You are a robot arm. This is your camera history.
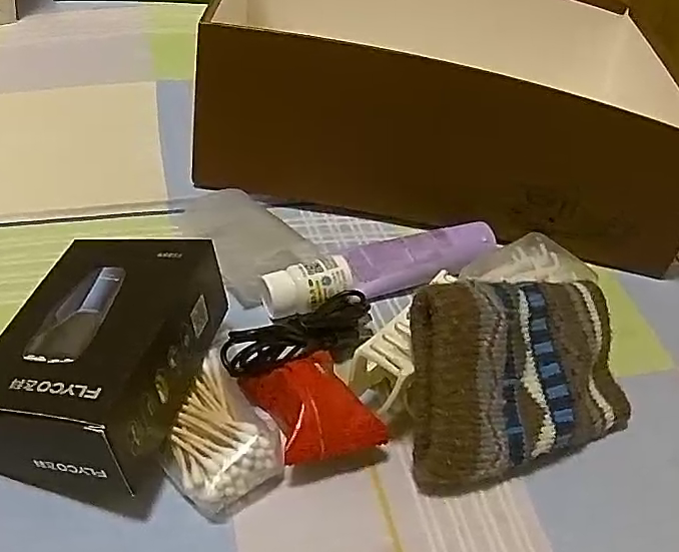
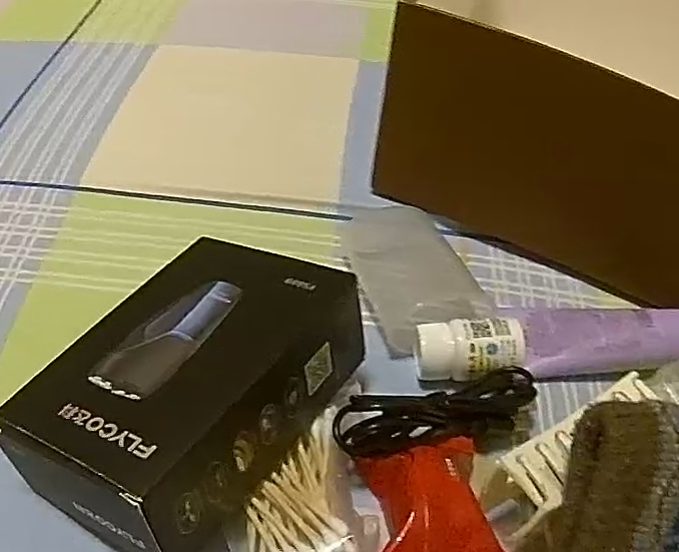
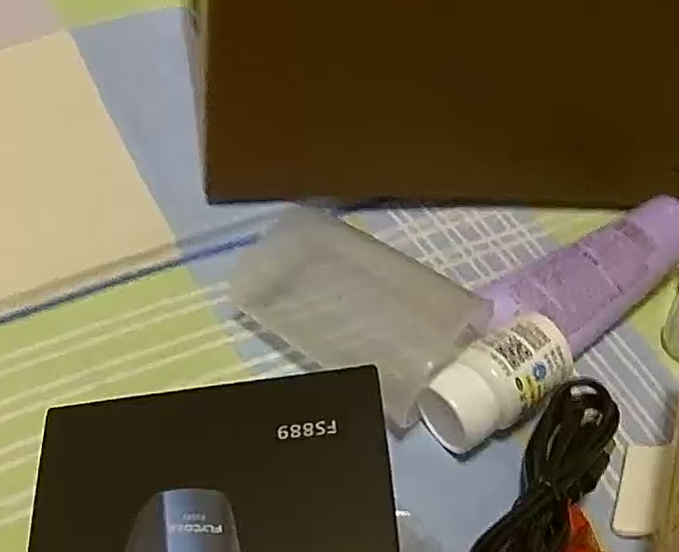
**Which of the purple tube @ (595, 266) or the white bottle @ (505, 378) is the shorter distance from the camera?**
The white bottle, it seems.

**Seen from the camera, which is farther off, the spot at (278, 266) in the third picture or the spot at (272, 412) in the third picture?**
The spot at (278, 266) in the third picture is more distant.

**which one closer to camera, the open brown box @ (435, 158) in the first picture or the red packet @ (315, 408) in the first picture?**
That would be the red packet.

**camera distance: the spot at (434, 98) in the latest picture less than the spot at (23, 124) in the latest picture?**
Yes

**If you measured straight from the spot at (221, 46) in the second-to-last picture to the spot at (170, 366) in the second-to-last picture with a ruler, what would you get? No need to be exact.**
I get 34 cm.

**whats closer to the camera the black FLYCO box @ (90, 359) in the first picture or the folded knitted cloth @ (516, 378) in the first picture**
Going with the black FLYCO box.

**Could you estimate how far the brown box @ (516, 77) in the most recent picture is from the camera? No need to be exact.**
It's about 26 cm away.

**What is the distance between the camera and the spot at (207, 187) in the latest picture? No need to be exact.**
About 28 cm from the camera.

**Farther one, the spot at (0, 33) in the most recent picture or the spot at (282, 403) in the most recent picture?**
It would be the spot at (0, 33) in the most recent picture.

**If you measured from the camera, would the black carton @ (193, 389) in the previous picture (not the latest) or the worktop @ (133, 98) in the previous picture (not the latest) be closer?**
That's the black carton.

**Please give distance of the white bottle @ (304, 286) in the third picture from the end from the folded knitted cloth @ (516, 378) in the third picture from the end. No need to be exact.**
Straight line: 12 cm.

